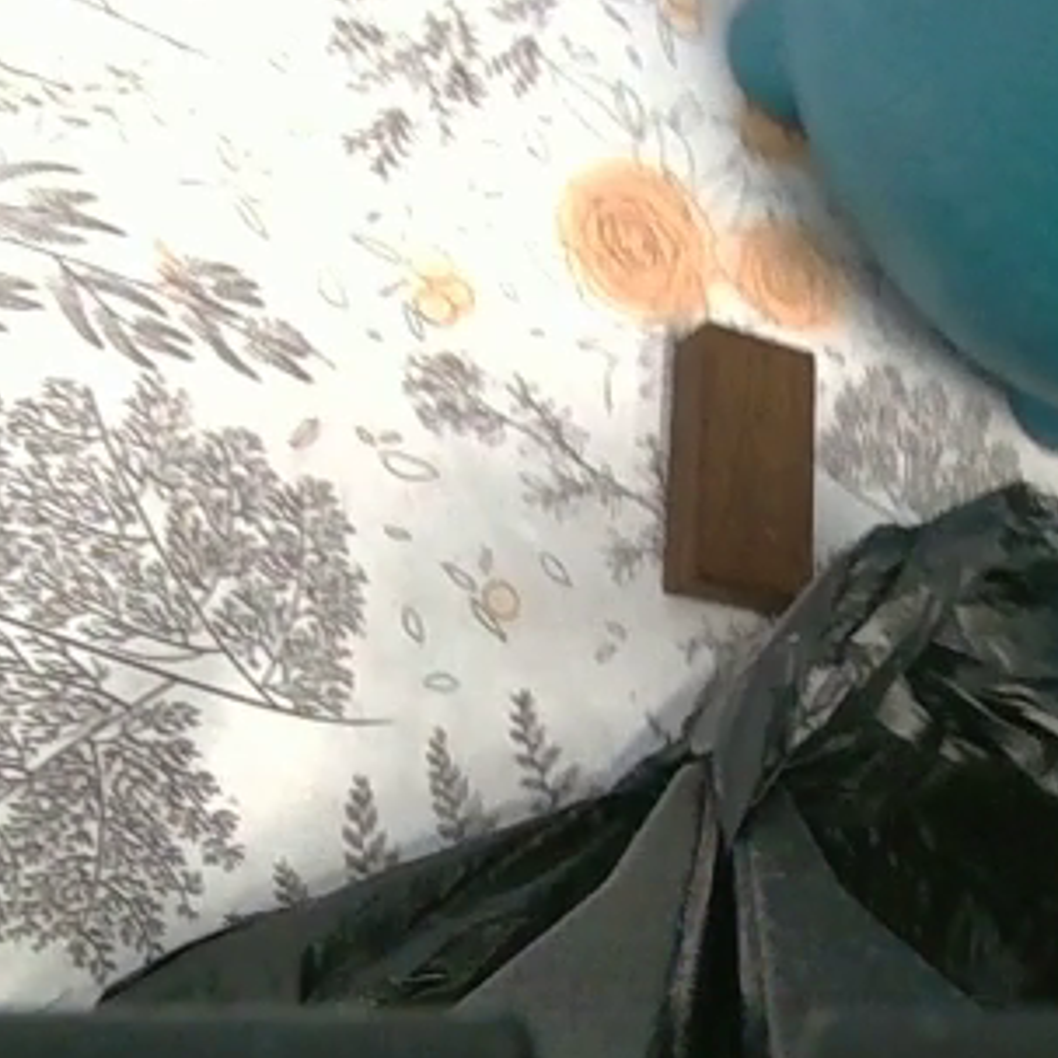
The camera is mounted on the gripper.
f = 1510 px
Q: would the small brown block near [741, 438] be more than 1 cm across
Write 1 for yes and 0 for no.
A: 1
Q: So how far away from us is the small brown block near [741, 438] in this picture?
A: 32.5 cm
